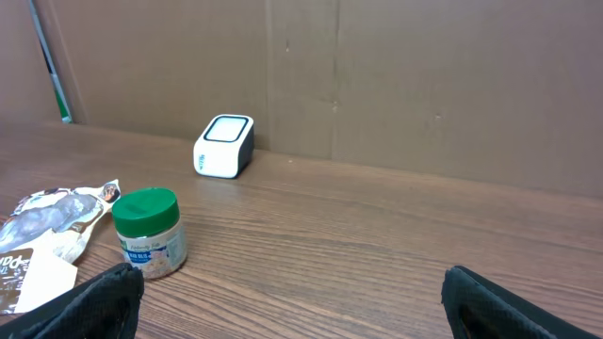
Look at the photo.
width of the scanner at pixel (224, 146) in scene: 4.6 inches
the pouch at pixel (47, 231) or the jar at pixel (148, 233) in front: the jar
